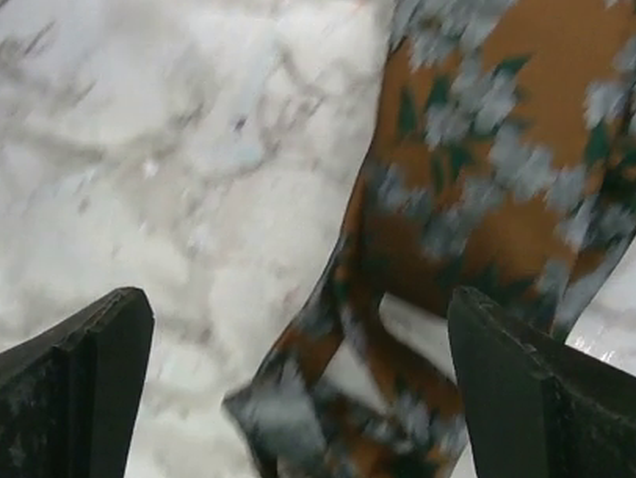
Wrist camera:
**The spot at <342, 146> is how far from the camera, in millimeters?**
256

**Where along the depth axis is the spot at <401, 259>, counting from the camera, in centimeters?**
21.9

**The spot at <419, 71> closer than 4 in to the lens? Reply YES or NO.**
NO

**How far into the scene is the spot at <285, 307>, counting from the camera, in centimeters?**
27.7

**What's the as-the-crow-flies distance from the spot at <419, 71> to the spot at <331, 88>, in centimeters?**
5.8

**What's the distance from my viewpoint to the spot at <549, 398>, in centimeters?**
8.4

